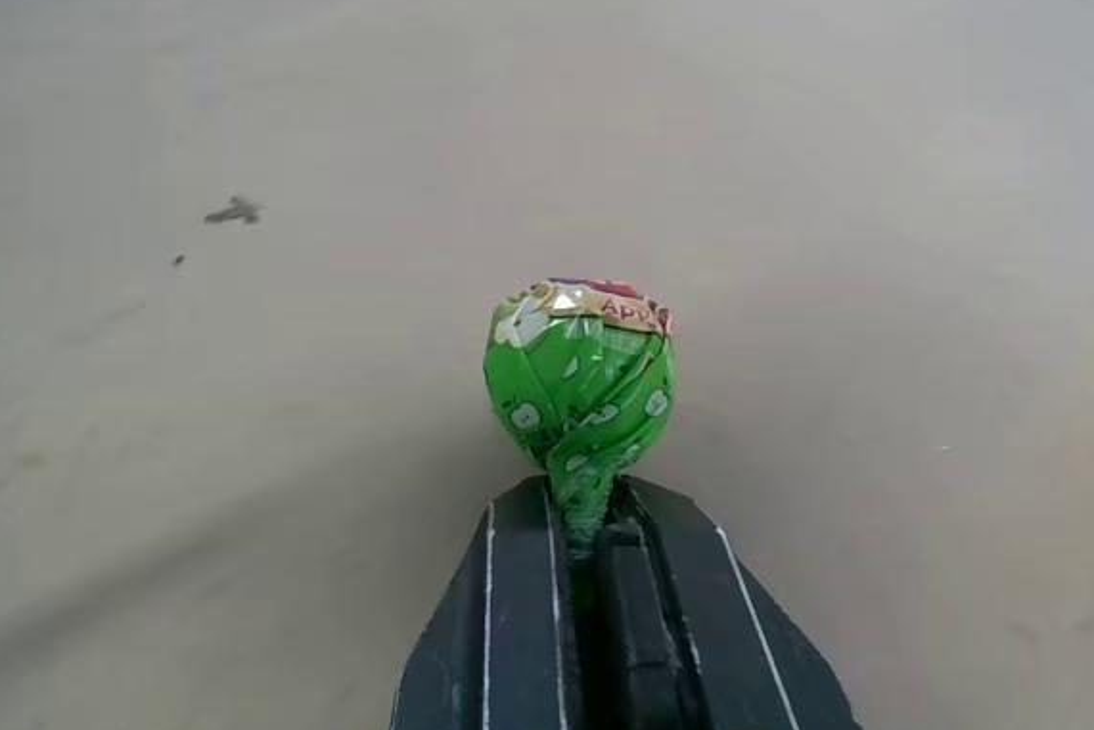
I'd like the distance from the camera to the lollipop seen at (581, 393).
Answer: 8.5 centimetres
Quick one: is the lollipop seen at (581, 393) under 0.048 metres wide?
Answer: yes
